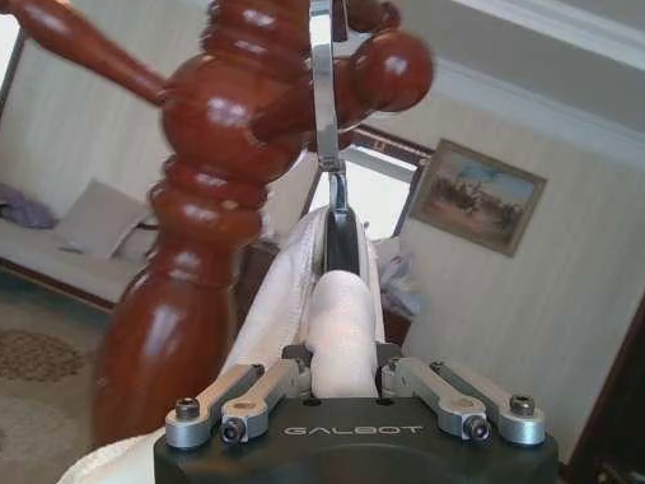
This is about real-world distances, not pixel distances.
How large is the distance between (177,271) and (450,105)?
133.72 inches

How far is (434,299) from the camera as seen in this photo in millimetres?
3533

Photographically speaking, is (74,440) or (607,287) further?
(607,287)

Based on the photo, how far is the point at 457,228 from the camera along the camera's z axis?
3479mm

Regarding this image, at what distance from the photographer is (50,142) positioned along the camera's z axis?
344.3cm

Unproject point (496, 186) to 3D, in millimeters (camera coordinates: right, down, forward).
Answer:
(1186, -377, 3447)

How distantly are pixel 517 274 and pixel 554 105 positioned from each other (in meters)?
1.17

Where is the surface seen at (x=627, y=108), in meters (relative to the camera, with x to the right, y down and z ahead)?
(1.848, -0.805, 3.061)

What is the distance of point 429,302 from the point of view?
3532 millimetres

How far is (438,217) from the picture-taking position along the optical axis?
11.390 feet

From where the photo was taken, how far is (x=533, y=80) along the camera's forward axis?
3.15 meters

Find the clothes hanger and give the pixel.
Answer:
(328, 80)

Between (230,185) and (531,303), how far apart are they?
359.9 cm

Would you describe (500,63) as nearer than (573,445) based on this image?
Yes

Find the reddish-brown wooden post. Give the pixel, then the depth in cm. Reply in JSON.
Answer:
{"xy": [214, 182], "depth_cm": 28.1}

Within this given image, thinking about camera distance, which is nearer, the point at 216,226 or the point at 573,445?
the point at 216,226

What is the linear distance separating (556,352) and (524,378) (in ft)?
0.95

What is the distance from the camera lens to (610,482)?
2.37 meters

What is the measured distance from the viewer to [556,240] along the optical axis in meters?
3.48
